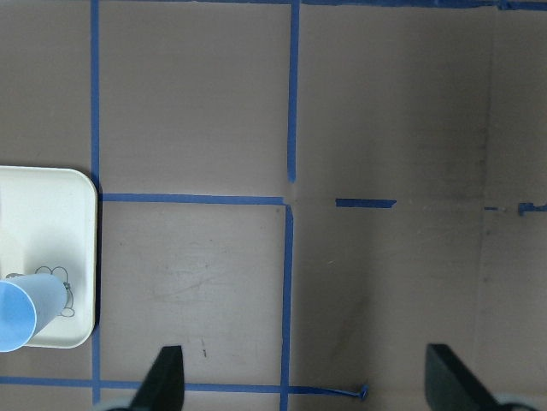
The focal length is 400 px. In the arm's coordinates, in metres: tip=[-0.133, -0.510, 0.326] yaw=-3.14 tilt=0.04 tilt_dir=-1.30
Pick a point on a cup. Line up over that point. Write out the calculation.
Cup: pixel (32, 299)
Going straight down, the gripper lands at: (288, 236)
Gap right in the picture: about -0.271 m
Gap up in the picture: about -0.055 m
Picture right, in the arm's axes = (cos(yaw), sin(yaw)) = (cos(-3.14), sin(-3.14)) = (-1.000, -0.002)
Picture up, in the arm's axes = (-sin(yaw), cos(yaw)) = (0.002, -1.000)
Move = gap right * picture right + gap up * picture up = -0.271 * (-1.000, -0.002) + (-0.055) * (0.002, -1.000) = (0.271, 0.056) m
Target = tip + move = (-0.133, -0.510) + (0.271, 0.056) = (0.138, -0.454) m
Distance to move = sqrt(0.271^2 + 0.056^2) = 0.277 m
Lined up before the move (within 0.02 m)? 0.277 >= 0.02, so no
